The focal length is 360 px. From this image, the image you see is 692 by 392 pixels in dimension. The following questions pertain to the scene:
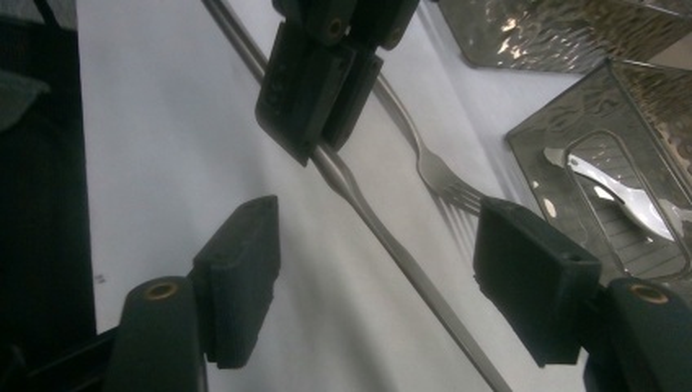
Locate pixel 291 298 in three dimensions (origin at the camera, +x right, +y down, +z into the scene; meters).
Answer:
(-0.022, 0.041, 0.144)

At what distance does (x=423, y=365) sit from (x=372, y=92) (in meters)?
0.151

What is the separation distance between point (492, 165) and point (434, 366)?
13.6cm

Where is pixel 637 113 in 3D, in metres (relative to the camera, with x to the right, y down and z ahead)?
(0.150, -0.042, 0.181)

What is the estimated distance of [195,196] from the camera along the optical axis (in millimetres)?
145

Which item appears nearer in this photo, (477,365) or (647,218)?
(477,365)

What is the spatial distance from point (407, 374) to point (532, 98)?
249 mm

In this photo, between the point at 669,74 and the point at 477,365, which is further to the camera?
the point at 669,74

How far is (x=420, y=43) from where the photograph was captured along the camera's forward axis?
0.848 ft

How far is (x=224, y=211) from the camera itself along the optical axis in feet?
0.483

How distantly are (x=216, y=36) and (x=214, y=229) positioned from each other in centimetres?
10.5

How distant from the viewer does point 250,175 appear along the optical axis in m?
0.159

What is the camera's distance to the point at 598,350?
0.063 m

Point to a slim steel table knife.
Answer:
(384, 237)

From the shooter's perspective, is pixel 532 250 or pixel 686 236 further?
pixel 686 236

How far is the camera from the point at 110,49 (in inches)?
6.11

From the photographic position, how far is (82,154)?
0.135 m

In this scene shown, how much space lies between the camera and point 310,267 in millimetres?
153

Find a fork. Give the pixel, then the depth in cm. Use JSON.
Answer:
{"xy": [441, 175], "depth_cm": 20.9}
